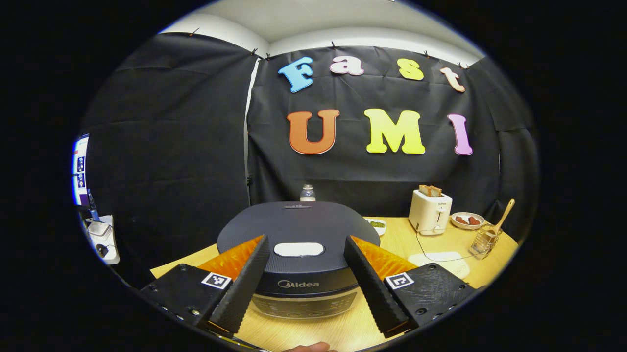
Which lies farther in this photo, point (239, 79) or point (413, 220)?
point (239, 79)

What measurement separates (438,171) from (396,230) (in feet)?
1.545

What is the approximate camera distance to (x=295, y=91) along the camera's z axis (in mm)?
823

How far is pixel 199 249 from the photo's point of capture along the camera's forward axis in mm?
639

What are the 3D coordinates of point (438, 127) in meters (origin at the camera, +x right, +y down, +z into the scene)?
(0.697, -0.318, 0.615)

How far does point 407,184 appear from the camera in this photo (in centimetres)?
70.3

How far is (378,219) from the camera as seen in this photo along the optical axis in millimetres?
618

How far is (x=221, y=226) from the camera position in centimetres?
78.5

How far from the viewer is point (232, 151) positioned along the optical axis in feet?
2.773

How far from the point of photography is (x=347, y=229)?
0.190m

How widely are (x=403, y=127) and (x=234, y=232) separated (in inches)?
33.85

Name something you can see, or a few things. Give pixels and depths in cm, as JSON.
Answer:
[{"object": "dark-lidded rice cooker", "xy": [294, 230], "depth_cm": 19.0}]

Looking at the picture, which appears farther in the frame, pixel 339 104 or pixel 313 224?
pixel 339 104

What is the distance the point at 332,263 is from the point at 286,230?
0.272ft

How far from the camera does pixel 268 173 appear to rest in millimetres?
905

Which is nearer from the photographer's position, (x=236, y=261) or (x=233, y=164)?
(x=236, y=261)

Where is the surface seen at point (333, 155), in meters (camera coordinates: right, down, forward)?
(0.106, -0.132, 0.794)

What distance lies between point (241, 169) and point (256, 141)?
0.222 meters
